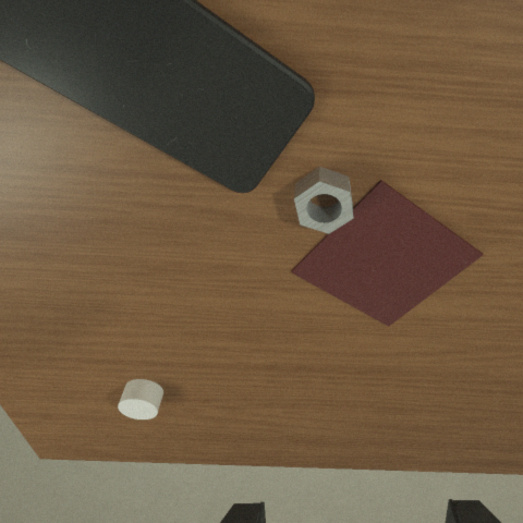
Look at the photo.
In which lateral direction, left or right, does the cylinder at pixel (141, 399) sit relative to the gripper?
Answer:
Left.
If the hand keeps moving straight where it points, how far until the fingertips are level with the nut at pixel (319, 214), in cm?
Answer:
18.2 centimeters.
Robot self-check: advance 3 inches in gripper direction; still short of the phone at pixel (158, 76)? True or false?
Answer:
True.
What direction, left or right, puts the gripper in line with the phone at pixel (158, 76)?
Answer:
Left.
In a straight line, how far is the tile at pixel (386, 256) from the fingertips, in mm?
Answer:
203 millimeters.
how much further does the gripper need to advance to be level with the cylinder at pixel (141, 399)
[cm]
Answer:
23.5 centimeters.
